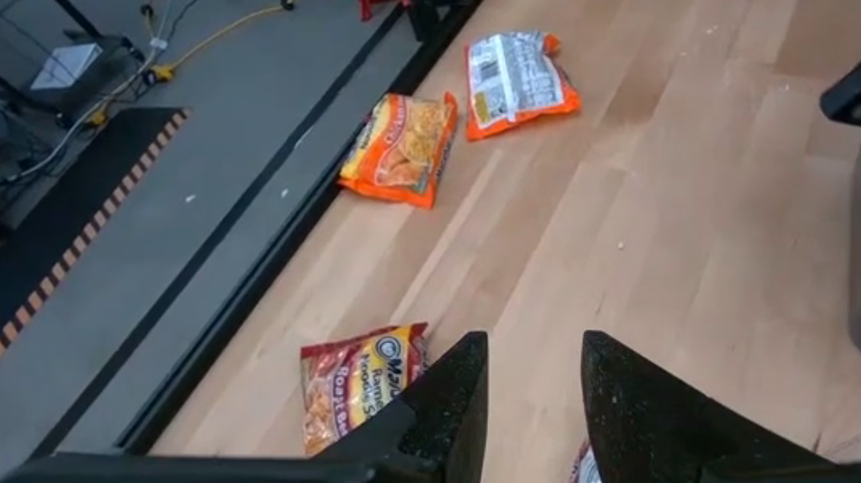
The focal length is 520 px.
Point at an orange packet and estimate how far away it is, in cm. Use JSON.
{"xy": [391, 168], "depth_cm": 53.4}
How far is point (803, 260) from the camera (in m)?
0.402
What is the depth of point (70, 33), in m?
2.853
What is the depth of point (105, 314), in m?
1.799
